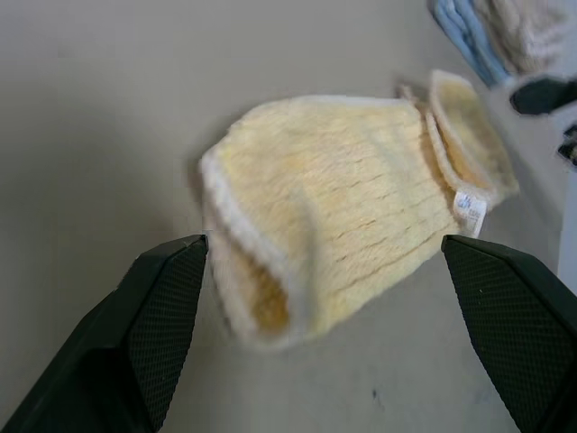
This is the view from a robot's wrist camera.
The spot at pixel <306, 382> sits 155 mm from the camera.
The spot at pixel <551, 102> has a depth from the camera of 244 mm.
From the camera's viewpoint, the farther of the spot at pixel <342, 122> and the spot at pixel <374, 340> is the spot at pixel <342, 122>.
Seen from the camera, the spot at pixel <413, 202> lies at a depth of 241 mm.
